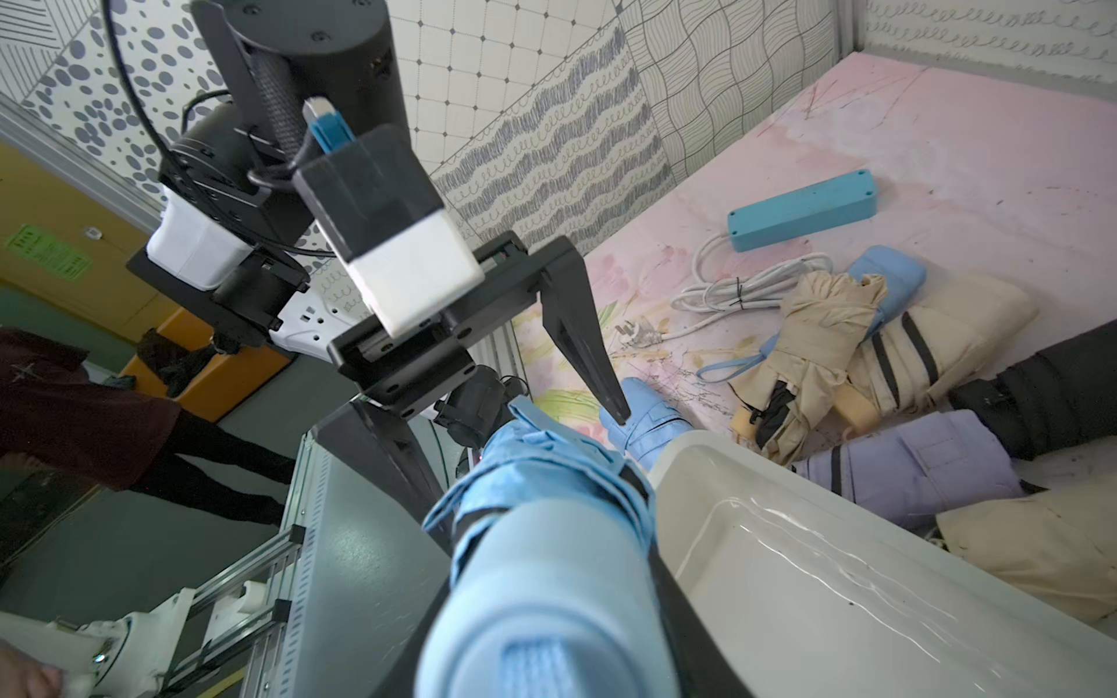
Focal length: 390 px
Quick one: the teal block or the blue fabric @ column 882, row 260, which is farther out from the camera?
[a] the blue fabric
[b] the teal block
[b] the teal block
